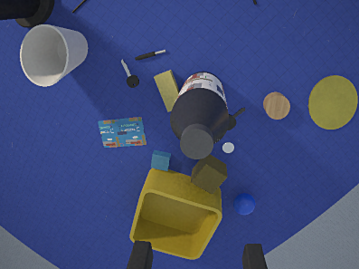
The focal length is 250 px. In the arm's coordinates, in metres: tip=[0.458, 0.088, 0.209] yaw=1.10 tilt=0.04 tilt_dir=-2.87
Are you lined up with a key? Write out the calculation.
Key: pixel (233, 120)
Going straight down, the gripper lands at: (204, 141)
Offset right in the picture ≈ 0.047 m
Offset up in the picture ≈ -0.050 m, ignoring height (the point only appears above the landing spot because of the viewpoint)
Picture right, in the arm's axes = (cos(yaw), sin(yaw)) = (cos(1.10), sin(1.10)) = (0.454, 0.891)
Picture up, in the arm's axes = (-sin(yaw), cos(yaw)) = (-0.891, 0.454)
Move = offset right × picture right + offset up × picture up = 0.047 × (0.454, 0.891) + (-0.050) × (-0.891, 0.454) = (0.066, 0.019) m
Target = tip + move = (0.458, 0.088) + (0.066, 0.019) = (0.524, 0.107) m
Distance to move = √(0.066² + 0.019²) = 0.069 m
Lined up (within 0.02 m)? 0.069 ≥ 0.02, so no
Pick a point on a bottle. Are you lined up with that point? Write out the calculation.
Bottle: pixel (200, 114)
Going straight down, the gripper lands at: (204, 141)
Offset right in the picture ≈ -0.005 m
Offset up in the picture ≈ 0.014 m
Picture right, in the arm's axes = (cos(yaw), sin(yaw)) = (cos(1.10), sin(1.10)) = (0.454, 0.891)
Picture up, in the arm's axes = (-sin(yaw), cos(yaw)) = (-0.891, 0.454)
Move = offset right × picture right + offset up × picture up = -0.005 × (0.454, 0.891) + 0.014 × (-0.891, 0.454) = (-0.015, 0.002) m
Target = tip + move = (0.458, 0.088) + (-0.015, 0.002) = (0.443, 0.090) m
Distance to move = √((-0.015)² + 0.002²) = 0.015 m
Lined up (within 0.02 m)? 0.015 < 0.02, so yes
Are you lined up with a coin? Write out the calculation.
Coin: pixel (228, 147)
Going straight down, the gripper lands at: (204, 141)
Offset right in the picture ≈ 0.042 m
Offset up in the picture ≈ -0.102 m
Picture right, in the arm's axes = (cos(yaw), sin(yaw)) = (cos(1.10), sin(1.10)) = (0.454, 0.891)
Picture up, in the arm's axes = (-sin(yaw), cos(yaw)) = (-0.891, 0.454)
Move = offset right × picture right + offset up × picture up = 0.042 × (0.454, 0.891) + (-0.102) × (-0.891, 0.454) = (0.110, -0.009) m
Target = tip + move = (0.458, 0.088) + (0.110, -0.009) = (0.568, 0.079) m
Distance to move = √(0.110² + (-0.009)²) = 0.110 m
Lined up (within 0.02 m)? 0.110 ≥ 0.02, so no
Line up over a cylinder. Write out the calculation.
Cylinder: pixel (276, 105)
Going straight down, the gripper lands at: (204, 141)
Offset right in the picture ≈ 0.111 m
Offset up in the picture ≈ -0.015 m, ignoring height (the point only appears above the landing spot because of the viewpoint)
Picture right, in the arm's axes = (cos(yaw), sin(yaw)) = (cos(1.10), sin(1.10)) = (0.454, 0.891)
Picture up, in the arm's axes = (-sin(yaw), cos(yaw)) = (-0.891, 0.454)
Move = offset right × picture right + offset up × picture up = 0.111 × (0.454, 0.891) + (-0.015) × (-0.891, 0.454) = (0.064, 0.092) m
Target = tip + move = (0.458, 0.088) + (0.064, 0.092) = (0.522, 0.180) m
Distance to move = √(0.064² + 0.092²) = 0.112 m
Already lined up (within 0.02 m)? 0.112 ≥ 0.02, so no
